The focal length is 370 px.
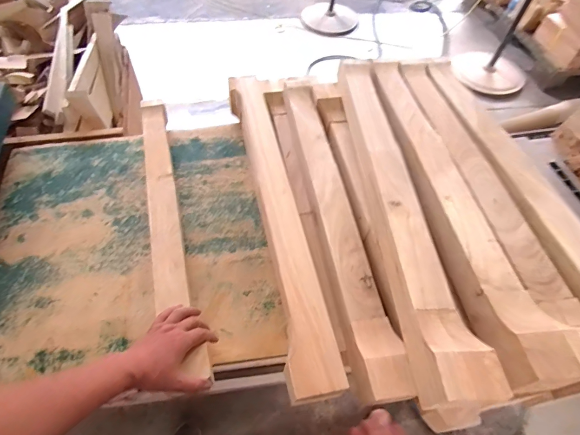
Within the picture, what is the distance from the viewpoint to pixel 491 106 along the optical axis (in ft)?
8.156

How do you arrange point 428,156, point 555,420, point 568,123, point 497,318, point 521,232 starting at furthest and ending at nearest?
point 568,123 → point 555,420 → point 428,156 → point 521,232 → point 497,318

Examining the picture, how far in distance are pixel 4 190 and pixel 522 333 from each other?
1.066 meters

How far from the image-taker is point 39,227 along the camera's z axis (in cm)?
80.6

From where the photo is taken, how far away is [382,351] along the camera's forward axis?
0.579 metres

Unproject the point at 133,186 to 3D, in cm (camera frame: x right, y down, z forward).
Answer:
(-38.7, -7.6, 88.6)

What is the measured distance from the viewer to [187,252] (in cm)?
79.5

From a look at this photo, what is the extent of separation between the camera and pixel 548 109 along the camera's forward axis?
7.741ft

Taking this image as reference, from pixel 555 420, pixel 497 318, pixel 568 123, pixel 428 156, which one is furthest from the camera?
pixel 568 123

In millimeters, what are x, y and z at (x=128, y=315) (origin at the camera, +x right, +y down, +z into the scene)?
(-321, 194, 710)

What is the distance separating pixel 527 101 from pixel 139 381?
2779 mm

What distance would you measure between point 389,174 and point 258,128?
319 millimetres

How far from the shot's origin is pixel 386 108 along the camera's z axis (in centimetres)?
79.7

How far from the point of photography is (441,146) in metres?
0.732

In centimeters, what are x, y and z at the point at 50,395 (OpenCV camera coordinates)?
(-28.6, 21.3, 42.2)

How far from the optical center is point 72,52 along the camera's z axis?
1.150m

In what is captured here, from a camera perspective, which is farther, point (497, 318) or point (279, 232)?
point (279, 232)

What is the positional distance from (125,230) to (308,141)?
46.2 centimetres

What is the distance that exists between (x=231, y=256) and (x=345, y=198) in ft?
0.898

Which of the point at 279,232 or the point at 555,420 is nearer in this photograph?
the point at 279,232

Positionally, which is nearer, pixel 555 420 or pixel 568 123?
pixel 555 420

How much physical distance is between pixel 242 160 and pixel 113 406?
94.4cm

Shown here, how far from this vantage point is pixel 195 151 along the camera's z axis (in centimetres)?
96.3
